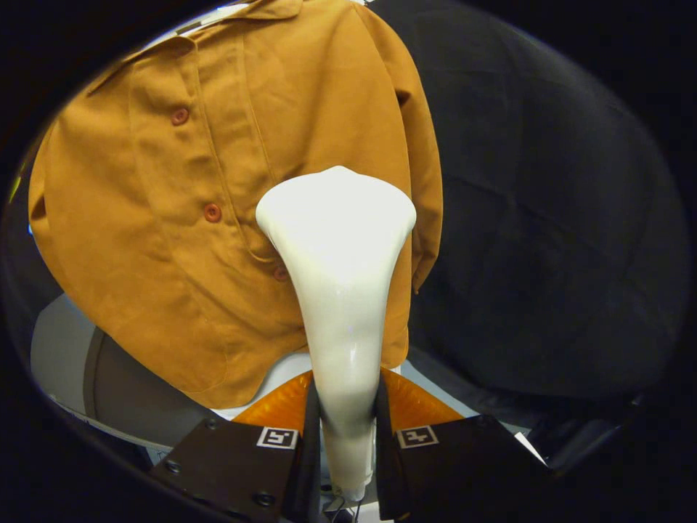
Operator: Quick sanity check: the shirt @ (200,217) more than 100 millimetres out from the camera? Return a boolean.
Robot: true
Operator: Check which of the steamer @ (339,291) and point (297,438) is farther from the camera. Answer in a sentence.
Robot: Between the steamer @ (339,291) and point (297,438), the one lying at greater depth is the steamer @ (339,291).
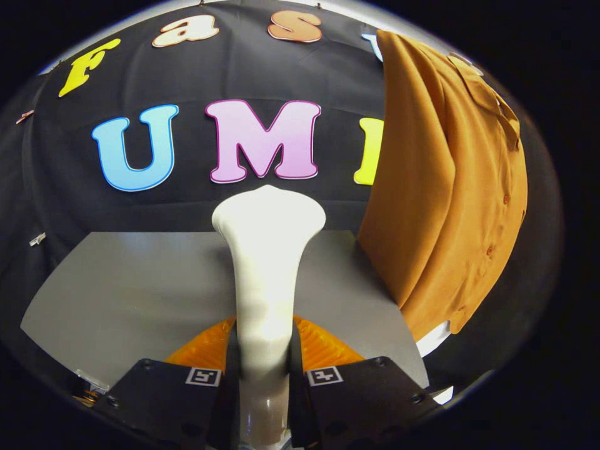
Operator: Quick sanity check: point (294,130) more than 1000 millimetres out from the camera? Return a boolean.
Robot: false
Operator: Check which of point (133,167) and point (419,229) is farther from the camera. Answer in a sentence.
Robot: Between point (133,167) and point (419,229), the one lying at greater depth is point (133,167).
